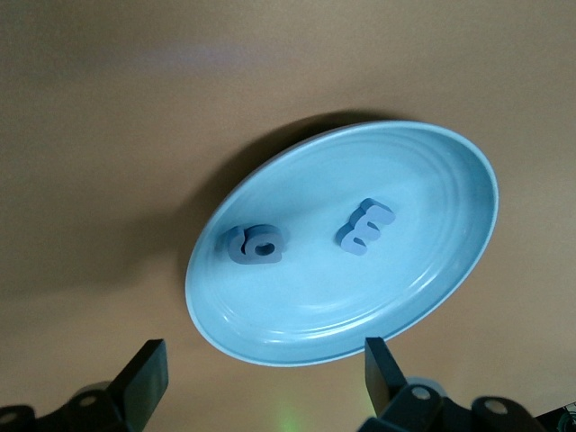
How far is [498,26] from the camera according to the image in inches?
6.59

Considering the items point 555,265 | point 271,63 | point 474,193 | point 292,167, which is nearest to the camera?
point 271,63

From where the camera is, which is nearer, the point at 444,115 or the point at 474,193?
the point at 444,115

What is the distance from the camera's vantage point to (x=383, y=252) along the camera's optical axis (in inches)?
9.50

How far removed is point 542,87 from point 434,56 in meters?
0.079

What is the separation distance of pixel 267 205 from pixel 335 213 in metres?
0.043

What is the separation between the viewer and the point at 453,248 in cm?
24.5

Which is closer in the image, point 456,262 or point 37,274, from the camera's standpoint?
point 37,274

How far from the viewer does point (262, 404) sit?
0.343 m

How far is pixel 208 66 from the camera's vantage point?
0.473 ft

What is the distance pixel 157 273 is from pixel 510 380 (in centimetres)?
54.5

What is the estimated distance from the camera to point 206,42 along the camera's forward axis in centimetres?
13.9

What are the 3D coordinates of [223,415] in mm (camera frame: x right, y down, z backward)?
(-64, 192, -335)

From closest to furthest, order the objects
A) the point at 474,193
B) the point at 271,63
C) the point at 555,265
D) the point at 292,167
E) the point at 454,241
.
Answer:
the point at 271,63 → the point at 292,167 → the point at 474,193 → the point at 454,241 → the point at 555,265

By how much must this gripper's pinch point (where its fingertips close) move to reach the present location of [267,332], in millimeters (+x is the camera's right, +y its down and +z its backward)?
(-5, 22, -84)

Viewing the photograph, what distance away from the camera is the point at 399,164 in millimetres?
196

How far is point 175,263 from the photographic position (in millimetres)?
203

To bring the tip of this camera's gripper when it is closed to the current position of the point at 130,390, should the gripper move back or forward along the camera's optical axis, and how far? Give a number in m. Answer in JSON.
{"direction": "back", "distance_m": 0.049}

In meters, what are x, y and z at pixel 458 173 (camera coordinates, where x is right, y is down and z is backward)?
(0.100, -0.026, -0.205)

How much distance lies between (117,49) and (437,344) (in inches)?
14.89

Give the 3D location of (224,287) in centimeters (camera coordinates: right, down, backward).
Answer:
(-4.0, 4.3, -21.4)

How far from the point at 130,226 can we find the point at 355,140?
0.407 ft

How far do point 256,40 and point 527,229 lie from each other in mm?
262

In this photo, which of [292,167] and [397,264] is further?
[397,264]

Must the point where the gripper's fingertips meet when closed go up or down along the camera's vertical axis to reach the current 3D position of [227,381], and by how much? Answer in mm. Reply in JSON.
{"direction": "down", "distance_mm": 81}

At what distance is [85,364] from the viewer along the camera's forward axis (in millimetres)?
236

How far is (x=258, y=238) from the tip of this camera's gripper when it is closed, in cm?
5.7
